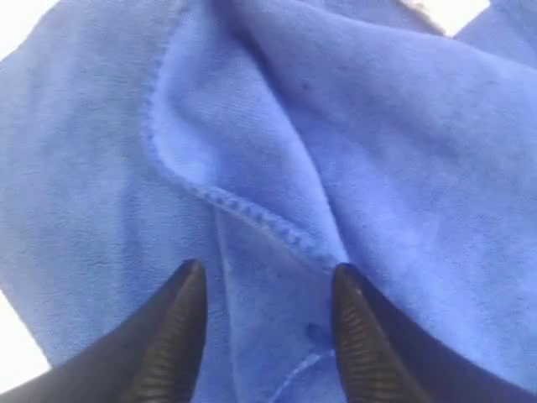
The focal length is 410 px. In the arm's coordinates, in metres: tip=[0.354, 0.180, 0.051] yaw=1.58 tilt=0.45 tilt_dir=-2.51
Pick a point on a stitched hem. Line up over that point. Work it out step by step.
Stitched hem: at (252, 213)
Where the gripper would land: (285, 274)
Error right in the image ≈ -0.011 m
Error up in the image ≈ 0.022 m
Image right, in the arm's axes = (cos(yaw), sin(yaw)) = (cos(1.58), sin(1.58)) = (-0.009, 1.000)
Image up, in the arm's axes = (-sin(yaw), cos(yaw)) = (-1.000, -0.009)
Move = error right · image right + error up · image up = -0.011 · (-0.009, 1.000) + 0.022 · (-1.000, -0.009) = (-0.022, -0.011) m
New position = tip + move = (0.354, 0.180) + (-0.022, -0.011) = (0.332, 0.169) m
Length of the move = √((-0.022)² + (-0.011)²) = 0.025 m
Already lined up (within 0.02 m)? 0.025 ≥ 0.02, so no
